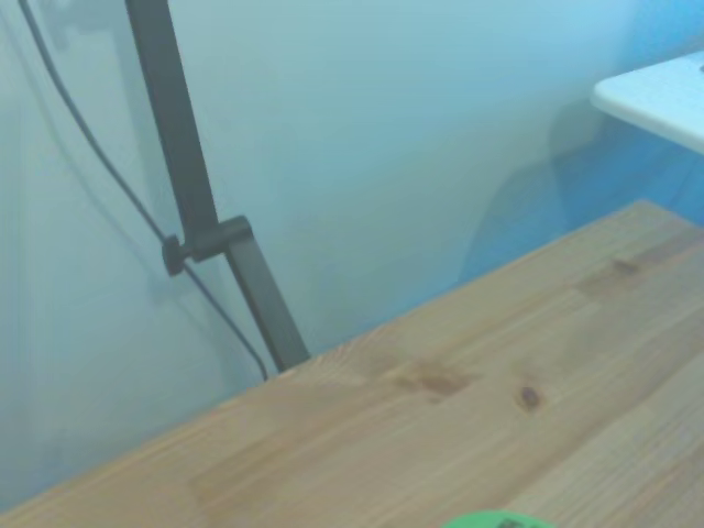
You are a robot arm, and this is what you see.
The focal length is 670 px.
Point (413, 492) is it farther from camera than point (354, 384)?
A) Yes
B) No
B
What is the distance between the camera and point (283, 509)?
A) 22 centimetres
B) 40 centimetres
B
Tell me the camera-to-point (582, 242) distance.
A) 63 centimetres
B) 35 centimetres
A
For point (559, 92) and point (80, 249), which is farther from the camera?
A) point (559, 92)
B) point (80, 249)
A
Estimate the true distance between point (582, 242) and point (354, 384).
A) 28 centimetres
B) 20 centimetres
A
